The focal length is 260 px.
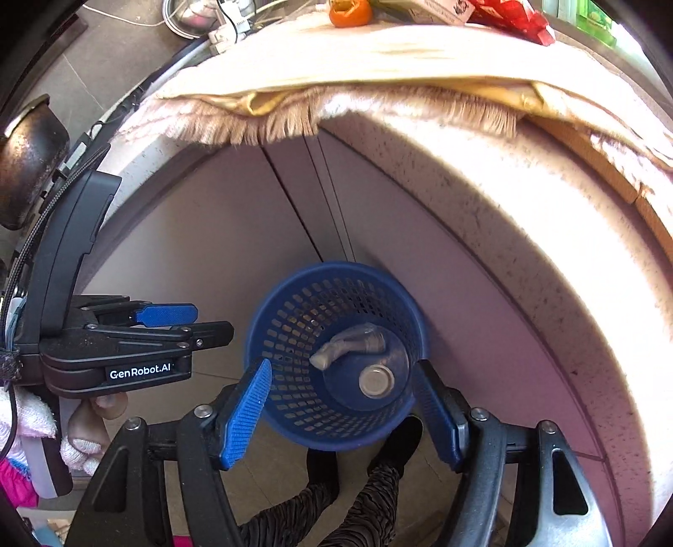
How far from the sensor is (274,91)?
4.94 inches

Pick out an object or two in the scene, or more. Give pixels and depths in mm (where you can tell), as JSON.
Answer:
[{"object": "dark pan", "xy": [25, 168]}, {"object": "blue perforated basket", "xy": [290, 336], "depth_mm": 445}, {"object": "red packet", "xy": [517, 21]}, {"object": "fringed beige cloth", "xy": [261, 113], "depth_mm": 138}, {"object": "crumpled clear plastic bottle", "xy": [348, 343]}, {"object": "orange fruit", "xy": [348, 13]}]

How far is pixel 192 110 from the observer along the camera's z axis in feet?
0.51

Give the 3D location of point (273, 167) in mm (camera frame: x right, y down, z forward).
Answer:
(-83, -157, 294)

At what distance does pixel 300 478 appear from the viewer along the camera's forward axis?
716 millimetres

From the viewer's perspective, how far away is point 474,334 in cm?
19.9

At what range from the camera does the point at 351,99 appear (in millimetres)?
102

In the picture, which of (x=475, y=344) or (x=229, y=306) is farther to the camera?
(x=229, y=306)

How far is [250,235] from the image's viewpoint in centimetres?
36.1

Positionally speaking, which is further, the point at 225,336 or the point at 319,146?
the point at 319,146

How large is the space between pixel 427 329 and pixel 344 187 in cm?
20.2

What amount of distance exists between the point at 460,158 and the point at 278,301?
339 millimetres

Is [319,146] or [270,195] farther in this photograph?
[270,195]

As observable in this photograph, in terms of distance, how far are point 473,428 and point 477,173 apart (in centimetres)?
8.5

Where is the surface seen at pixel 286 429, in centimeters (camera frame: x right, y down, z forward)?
(-6.8, 17.7, 29.5)

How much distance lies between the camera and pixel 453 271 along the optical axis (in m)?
0.17

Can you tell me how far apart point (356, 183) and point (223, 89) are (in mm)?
153

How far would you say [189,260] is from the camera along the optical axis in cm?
32.0
